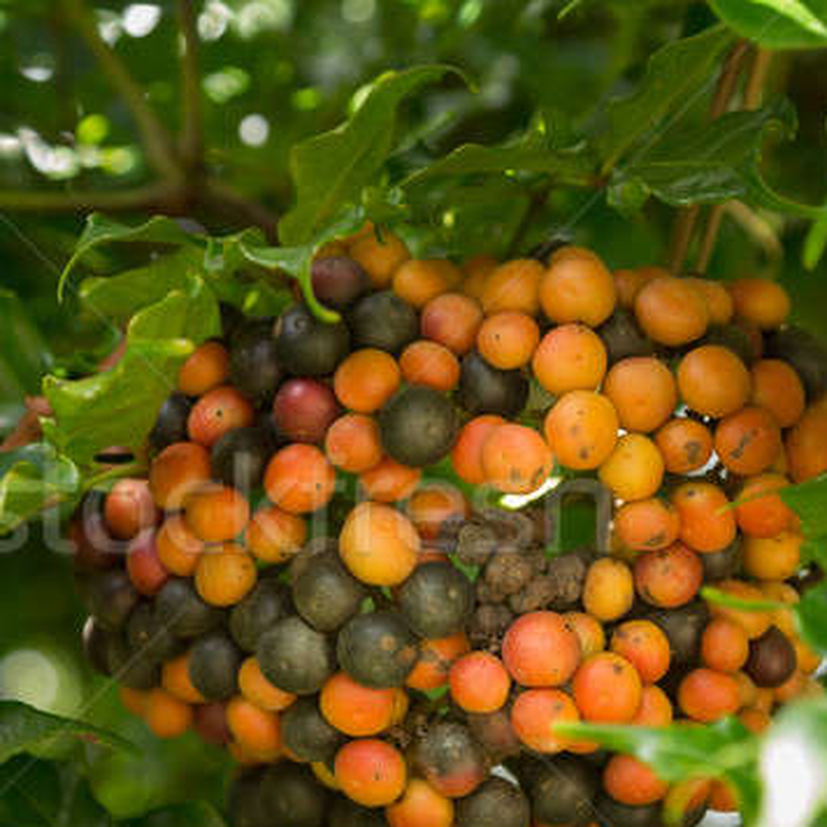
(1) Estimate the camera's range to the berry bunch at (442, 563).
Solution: Roughly 0.373 m
